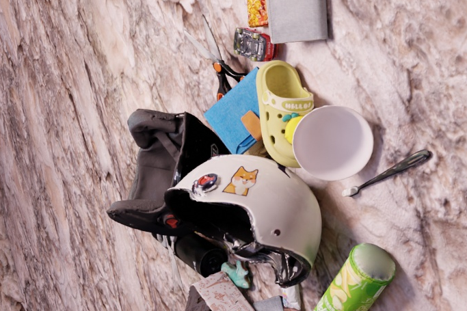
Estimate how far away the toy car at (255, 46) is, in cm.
111.5
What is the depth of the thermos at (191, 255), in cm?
139.6
